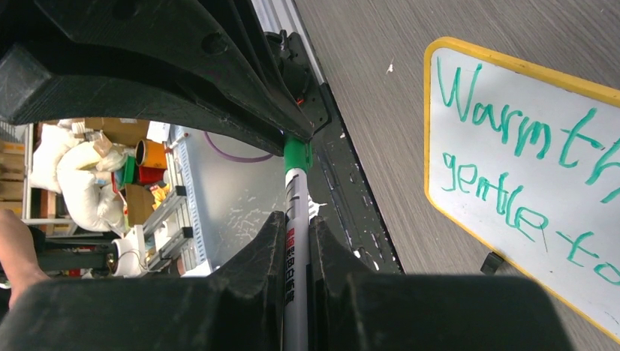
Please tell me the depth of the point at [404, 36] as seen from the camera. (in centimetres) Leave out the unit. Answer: 44.2
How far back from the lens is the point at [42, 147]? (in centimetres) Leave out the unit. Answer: 290.8
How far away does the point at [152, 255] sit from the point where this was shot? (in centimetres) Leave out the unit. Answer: 94.6
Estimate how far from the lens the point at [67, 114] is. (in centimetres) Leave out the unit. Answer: 8.9
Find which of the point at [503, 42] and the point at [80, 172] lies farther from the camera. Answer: point at [80, 172]
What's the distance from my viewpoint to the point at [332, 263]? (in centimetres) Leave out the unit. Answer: 8.7
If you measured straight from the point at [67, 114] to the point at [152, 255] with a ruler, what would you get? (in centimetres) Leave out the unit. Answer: 97.8
